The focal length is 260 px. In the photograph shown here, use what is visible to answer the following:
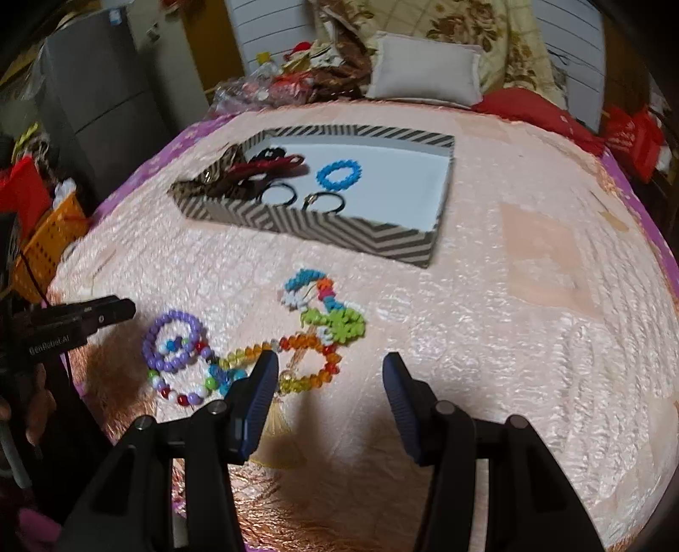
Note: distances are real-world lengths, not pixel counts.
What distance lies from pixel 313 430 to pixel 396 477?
57 millimetres

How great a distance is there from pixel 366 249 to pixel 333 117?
0.461 m

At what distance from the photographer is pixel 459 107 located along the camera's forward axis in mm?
616

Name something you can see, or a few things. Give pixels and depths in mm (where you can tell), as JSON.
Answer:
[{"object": "blue bracelet", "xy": [339, 171]}, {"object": "yellow tassel", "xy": [278, 420], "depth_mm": 145}, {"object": "purple bead bracelet", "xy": [174, 339]}, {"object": "white pillow", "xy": [424, 70]}, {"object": "orange-yellow bead bracelet", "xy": [306, 339]}, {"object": "chevron-striped box", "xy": [322, 229], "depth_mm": 216}]

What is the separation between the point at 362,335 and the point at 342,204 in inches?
5.91

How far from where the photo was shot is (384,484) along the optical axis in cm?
11.2

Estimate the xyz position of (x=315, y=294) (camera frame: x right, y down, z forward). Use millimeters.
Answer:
(-10, 3, 201)

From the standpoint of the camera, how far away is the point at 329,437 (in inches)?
5.30

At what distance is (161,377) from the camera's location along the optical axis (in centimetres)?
17.0

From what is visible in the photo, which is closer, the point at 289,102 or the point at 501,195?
the point at 501,195

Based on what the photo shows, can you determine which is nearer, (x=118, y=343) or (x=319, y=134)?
(x=118, y=343)

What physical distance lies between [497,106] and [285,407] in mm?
814

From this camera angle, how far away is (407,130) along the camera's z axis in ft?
0.992

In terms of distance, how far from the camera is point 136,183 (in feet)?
1.757

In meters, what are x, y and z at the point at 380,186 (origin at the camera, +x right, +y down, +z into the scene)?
(0.060, -0.118, 0.276)

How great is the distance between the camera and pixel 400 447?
0.407 feet

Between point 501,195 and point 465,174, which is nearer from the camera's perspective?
point 501,195

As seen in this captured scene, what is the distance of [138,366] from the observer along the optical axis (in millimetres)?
182
